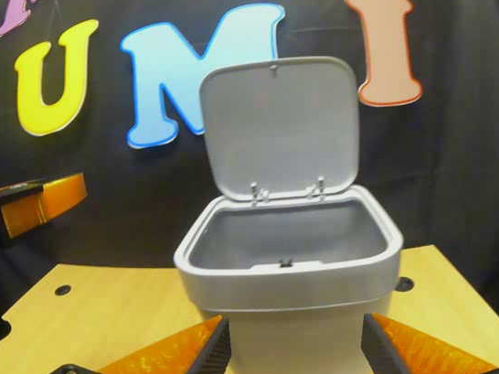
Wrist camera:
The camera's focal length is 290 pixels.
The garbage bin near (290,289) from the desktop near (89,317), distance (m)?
0.566 m.
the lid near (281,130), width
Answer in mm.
196 mm.
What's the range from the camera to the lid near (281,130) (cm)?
35.5 cm.
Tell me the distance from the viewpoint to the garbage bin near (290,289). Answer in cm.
23.0 cm.
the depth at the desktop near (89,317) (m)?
0.488 m.
